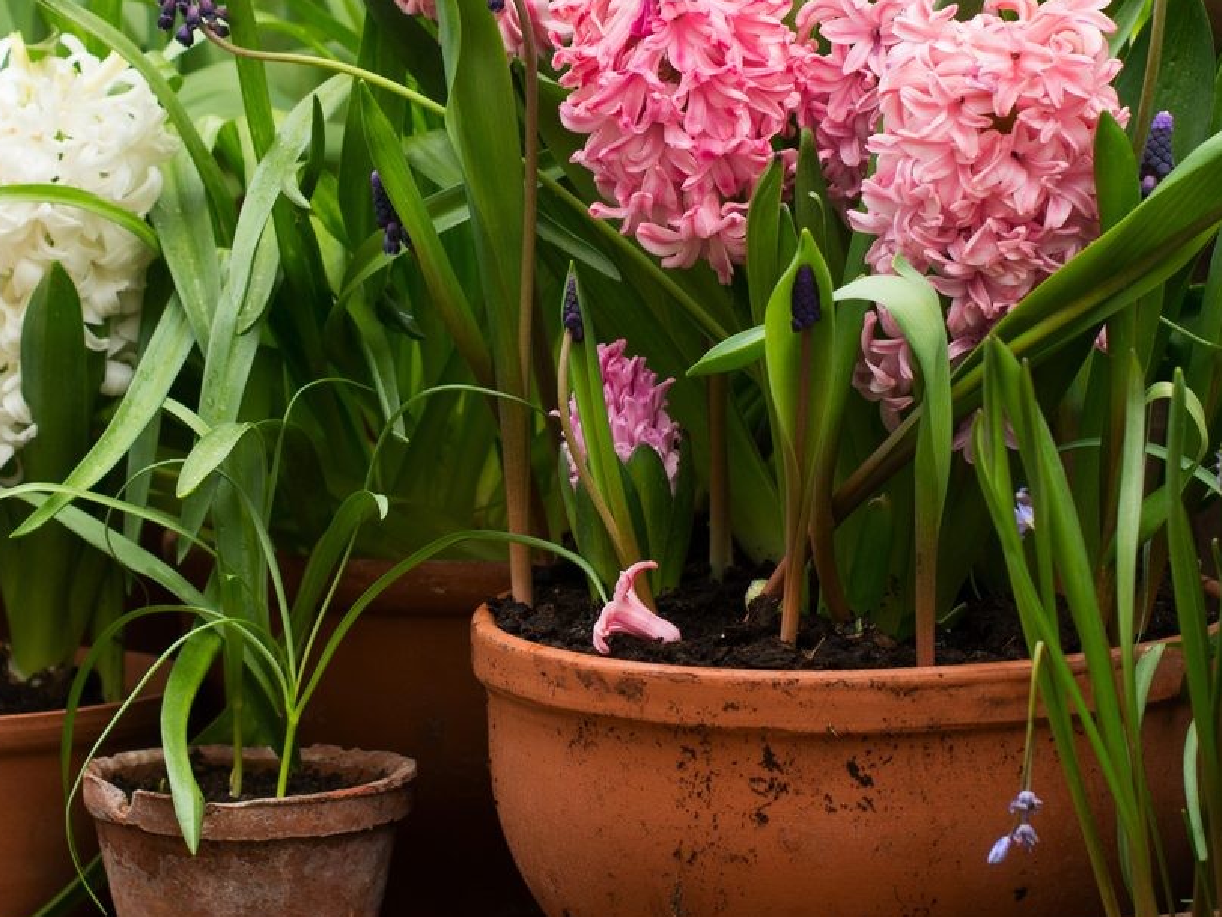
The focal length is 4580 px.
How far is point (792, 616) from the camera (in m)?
1.607
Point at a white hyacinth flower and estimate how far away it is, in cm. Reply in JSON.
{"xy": [33, 238], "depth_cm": 178.6}
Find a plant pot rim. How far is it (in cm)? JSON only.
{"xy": [765, 691], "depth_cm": 155.9}
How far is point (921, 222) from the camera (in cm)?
154.4
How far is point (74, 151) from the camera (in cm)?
176.6
